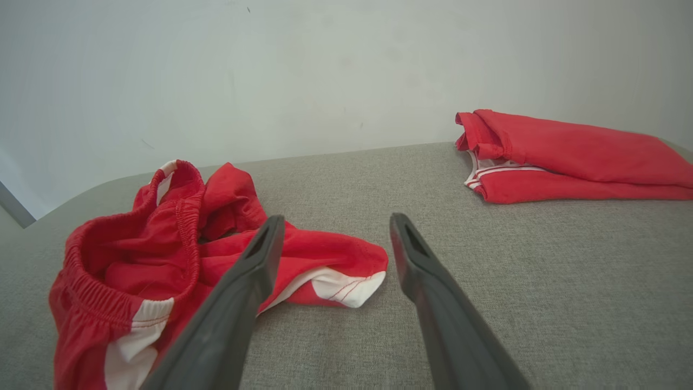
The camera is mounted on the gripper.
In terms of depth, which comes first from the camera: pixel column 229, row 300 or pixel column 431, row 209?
Pixel column 229, row 300 is in front.
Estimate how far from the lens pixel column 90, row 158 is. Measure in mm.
The depth is 729 mm.
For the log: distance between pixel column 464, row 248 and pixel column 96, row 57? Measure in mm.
It comes to 827 mm.
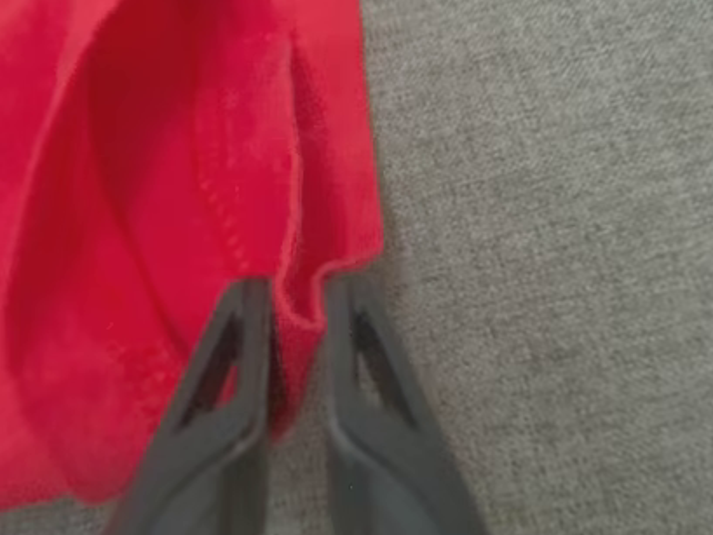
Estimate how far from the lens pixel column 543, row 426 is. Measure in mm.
The depth is 120 mm.
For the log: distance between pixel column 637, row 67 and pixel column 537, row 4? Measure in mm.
It comes to 21 mm.
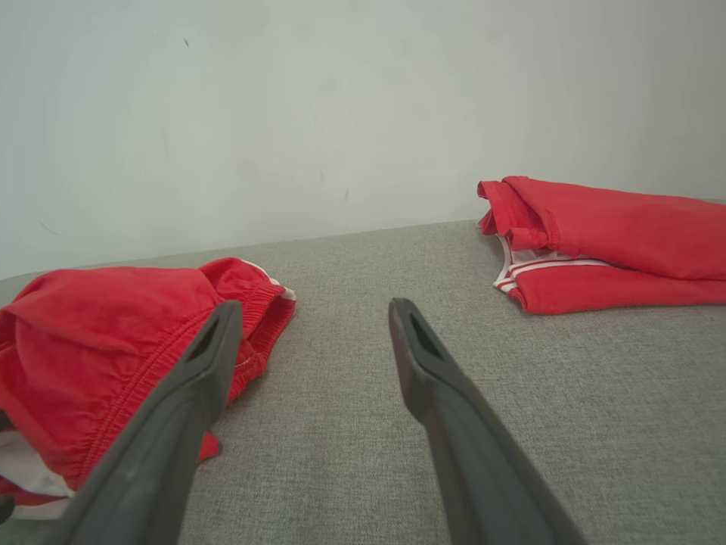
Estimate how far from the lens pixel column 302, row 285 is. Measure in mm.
The depth is 324 mm.
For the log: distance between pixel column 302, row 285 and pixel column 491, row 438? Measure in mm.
It comes to 267 mm.
